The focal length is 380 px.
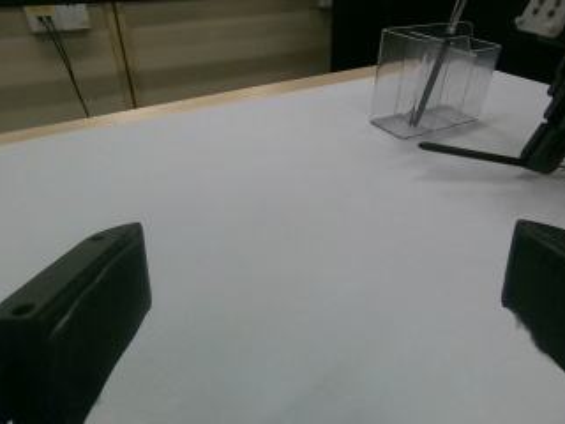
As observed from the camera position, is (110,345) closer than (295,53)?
Yes

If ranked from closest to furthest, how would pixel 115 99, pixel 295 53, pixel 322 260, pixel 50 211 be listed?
pixel 322 260 → pixel 50 211 → pixel 115 99 → pixel 295 53

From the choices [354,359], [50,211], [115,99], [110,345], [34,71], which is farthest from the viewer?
[115,99]

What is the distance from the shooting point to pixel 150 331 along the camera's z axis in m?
0.205

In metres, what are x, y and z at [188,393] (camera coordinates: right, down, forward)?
(-0.044, 0.084, 0.177)

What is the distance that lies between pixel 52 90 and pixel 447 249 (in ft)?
4.722

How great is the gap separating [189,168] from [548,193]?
314 mm

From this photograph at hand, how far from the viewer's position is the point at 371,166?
357 millimetres

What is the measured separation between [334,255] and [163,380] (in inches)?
5.06

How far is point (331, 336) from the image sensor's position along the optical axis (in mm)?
203

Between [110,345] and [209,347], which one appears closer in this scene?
[110,345]

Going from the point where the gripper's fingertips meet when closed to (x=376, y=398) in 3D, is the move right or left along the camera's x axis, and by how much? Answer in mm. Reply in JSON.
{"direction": "right", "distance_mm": 32}

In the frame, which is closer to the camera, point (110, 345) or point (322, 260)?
point (110, 345)

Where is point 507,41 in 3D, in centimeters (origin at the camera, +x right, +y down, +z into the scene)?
(56.2, -42.5, 94.0)

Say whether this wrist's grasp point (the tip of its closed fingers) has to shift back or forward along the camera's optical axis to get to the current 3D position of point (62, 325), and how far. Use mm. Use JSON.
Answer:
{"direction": "back", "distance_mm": 54}

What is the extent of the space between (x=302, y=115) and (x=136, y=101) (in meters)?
1.224

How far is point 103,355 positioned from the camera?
0.071 meters

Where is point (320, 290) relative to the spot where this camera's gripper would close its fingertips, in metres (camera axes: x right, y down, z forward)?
(0.012, 0.040, 0.117)

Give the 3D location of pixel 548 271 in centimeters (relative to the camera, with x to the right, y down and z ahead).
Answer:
(5.5, 1.2, 7.8)

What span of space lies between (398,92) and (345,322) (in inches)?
10.75

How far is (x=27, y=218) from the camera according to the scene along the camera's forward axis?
28.4cm

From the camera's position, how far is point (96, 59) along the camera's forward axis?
4.384 feet

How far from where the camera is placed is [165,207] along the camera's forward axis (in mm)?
298

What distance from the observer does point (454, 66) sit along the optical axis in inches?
15.06

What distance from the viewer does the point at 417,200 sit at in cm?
31.2

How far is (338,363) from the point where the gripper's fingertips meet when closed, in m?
0.104

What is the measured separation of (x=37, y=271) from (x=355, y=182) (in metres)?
0.244
